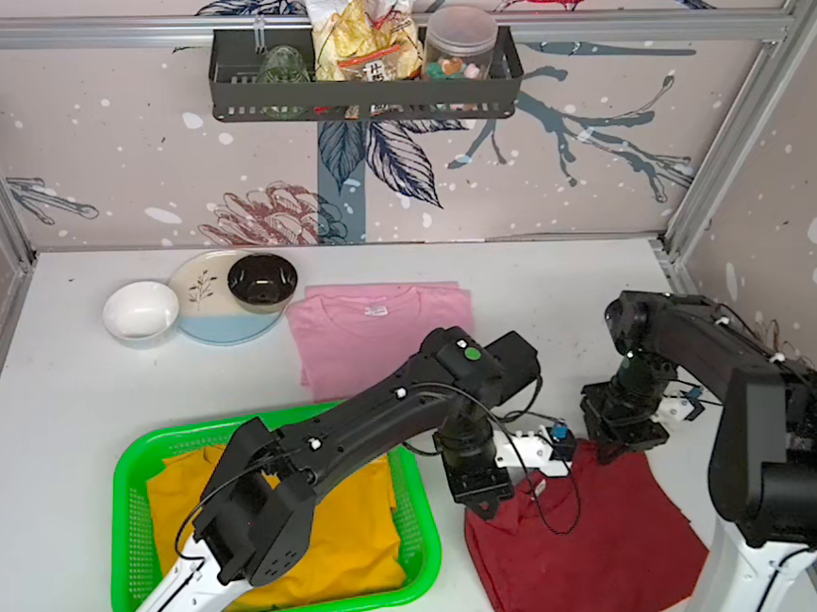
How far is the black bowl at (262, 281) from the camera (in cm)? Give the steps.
Real size ≈ 11.8 cm
Endpoints: (225, 281), (299, 281)
Apparent size = 299 - 225 = 74 px
Focal length ≈ 690 px
Distance = focal length * real size / apparent size = 690 * 11.8 / 74 = 110.0 cm
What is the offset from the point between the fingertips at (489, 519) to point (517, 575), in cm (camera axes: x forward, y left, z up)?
1.0, -3.7, -7.3
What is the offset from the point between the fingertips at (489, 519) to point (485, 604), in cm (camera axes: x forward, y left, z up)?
0.8, 0.3, -10.8
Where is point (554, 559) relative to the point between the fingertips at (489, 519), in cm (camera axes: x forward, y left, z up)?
3.3, -9.1, -6.2
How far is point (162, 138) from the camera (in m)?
1.122
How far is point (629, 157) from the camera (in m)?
1.185
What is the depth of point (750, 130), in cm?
105.7
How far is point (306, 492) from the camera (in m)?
0.548
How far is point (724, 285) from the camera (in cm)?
114.4
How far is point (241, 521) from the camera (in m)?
0.591
